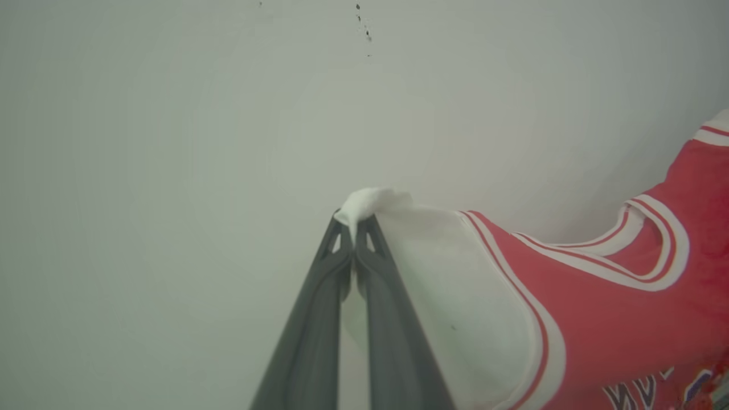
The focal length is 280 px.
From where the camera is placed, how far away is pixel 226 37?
31.5 cm

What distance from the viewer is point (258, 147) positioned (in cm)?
33.8

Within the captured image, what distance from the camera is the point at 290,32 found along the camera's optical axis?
0.32 m

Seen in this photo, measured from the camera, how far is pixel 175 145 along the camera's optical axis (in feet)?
1.07

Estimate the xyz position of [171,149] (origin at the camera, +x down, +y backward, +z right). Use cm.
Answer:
(-5.6, -32.8, -22.6)

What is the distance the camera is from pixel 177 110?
0.32 metres

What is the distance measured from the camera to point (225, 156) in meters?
0.33

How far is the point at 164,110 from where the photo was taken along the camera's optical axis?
321 mm

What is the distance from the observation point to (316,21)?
32.6 cm

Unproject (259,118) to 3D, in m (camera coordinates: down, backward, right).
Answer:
(-0.093, -0.331, -0.121)

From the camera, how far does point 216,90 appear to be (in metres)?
0.32

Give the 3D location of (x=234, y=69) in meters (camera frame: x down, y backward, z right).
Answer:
(-0.146, -0.319, -0.146)
